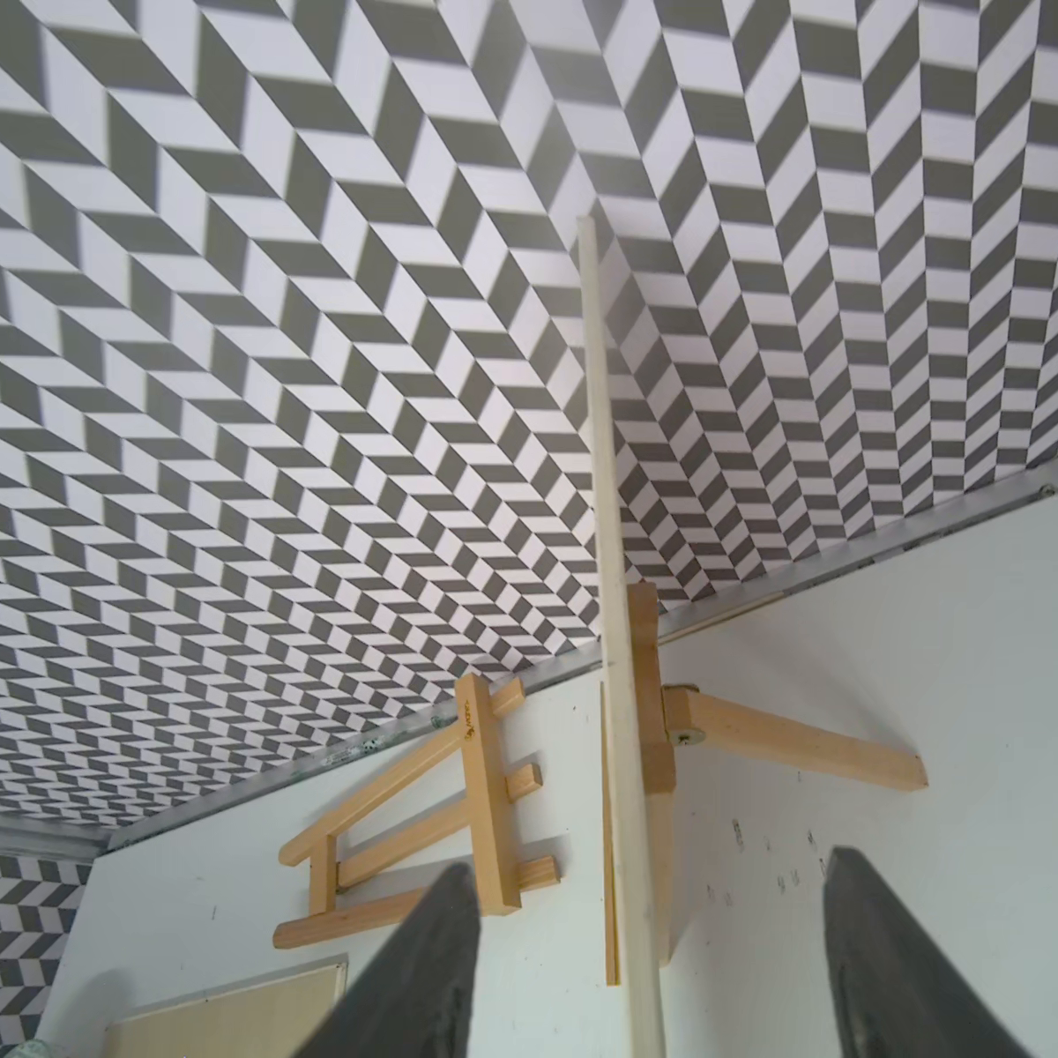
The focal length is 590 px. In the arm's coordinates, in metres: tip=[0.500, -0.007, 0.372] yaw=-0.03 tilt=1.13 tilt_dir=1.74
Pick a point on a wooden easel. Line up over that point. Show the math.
Wooden easel: pixel (498, 787)
Where the gripper would land: (832, 970)
Error right in the image ≈ -0.244 m
Error up in the image ≈ 0.123 m
Image right, in the arm's axes = (cos(yaw), sin(yaw)) = (cos(-0.03), sin(-0.03)) = (1.000, -0.030)
Image up, in the arm's axes = (-sin(yaw), cos(yaw)) = (0.030, 1.000)
Move = error right * image right + error up * image up = -0.244 * (1.000, -0.030) + 0.123 * (0.030, 1.000) = (-0.240, 0.130) m
Goal = tip + move = (0.500, -0.007) + (-0.240, 0.130) = (0.260, 0.123) m
Length of the move = sqrt((-0.240)^2 + 0.130^2) = 0.273 m
Lined up before the move (within 0.02 m)? 0.273 >= 0.02, so no
